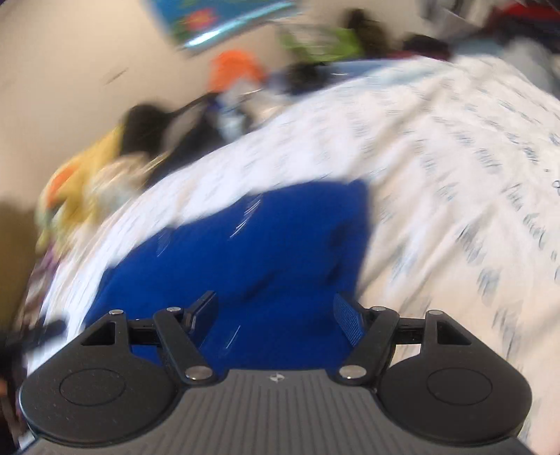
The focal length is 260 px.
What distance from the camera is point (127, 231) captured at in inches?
20.74

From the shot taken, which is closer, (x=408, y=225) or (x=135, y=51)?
(x=408, y=225)

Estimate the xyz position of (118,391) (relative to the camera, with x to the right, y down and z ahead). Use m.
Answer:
(-0.036, 0.035, 0.042)

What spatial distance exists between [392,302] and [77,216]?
1061 millimetres

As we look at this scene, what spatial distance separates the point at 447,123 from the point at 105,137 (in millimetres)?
1158

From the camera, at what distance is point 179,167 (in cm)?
67.9

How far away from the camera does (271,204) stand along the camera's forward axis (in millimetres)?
314

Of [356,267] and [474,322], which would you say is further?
[356,267]

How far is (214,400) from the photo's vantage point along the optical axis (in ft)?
0.150

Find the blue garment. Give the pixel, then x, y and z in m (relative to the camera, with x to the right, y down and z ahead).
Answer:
(252, 252), at (-0.026, 0.018, 0.261)

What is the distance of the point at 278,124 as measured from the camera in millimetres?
527

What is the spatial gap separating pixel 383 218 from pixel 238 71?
1.348 m

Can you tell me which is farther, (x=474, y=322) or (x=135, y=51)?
(x=135, y=51)

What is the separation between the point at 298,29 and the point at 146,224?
213.0cm

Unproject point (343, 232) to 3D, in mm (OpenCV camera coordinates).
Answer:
(55, -2, 219)

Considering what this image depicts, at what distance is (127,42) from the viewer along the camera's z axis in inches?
54.82

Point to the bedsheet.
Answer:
(437, 174)

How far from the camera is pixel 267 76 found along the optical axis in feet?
3.903

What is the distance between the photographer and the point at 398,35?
1.656 m
